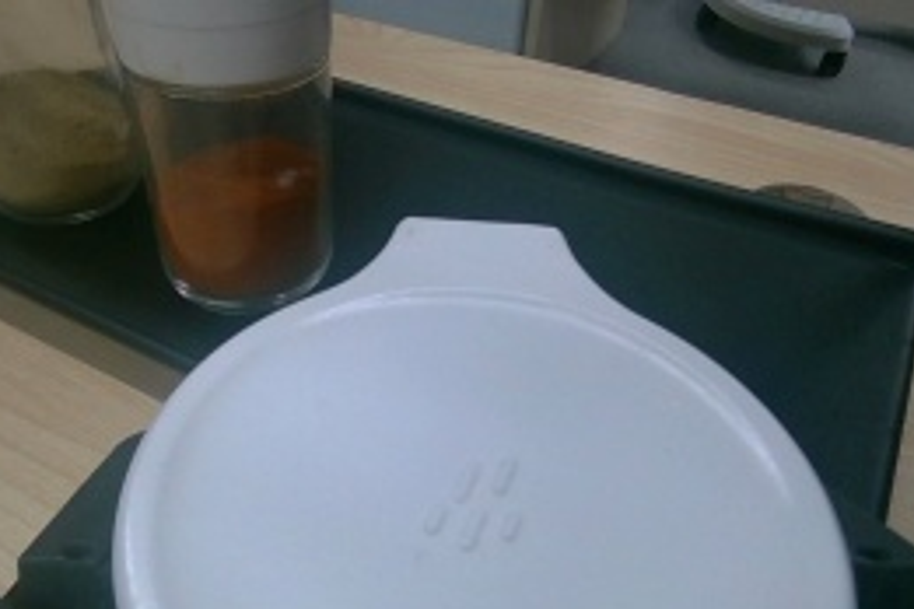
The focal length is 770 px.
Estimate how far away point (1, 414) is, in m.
0.281
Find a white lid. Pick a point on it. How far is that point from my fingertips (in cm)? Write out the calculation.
Where the fingertips would meet: at (427, 465), depth ≈ 11.2 cm
White lid: at (485, 540), depth ≈ 7.3 cm
Forward = object depth - fingertip depth = 7.3 - 11.2 = -3.9 cm
Right of the fingertips ≈ 0.2 cm
Down from the fingertips ≈ 0.5 cm
Straight-line distance = √(forward² + right² + down²) = √((-3.9)² + 0.2² + 0.5²) = 3.9 cm
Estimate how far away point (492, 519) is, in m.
0.075
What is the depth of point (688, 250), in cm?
32.2
